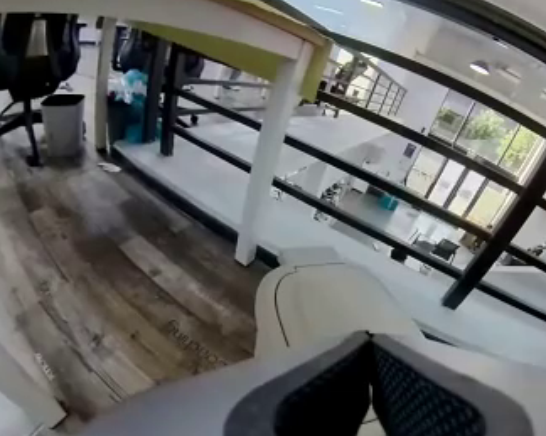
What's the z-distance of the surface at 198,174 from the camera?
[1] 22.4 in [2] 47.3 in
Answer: [2]
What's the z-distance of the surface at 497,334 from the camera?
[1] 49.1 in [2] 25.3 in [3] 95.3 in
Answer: [2]
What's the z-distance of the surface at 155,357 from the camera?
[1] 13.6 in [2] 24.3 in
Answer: [2]
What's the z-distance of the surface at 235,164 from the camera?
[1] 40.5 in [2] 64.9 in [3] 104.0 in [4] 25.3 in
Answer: [1]
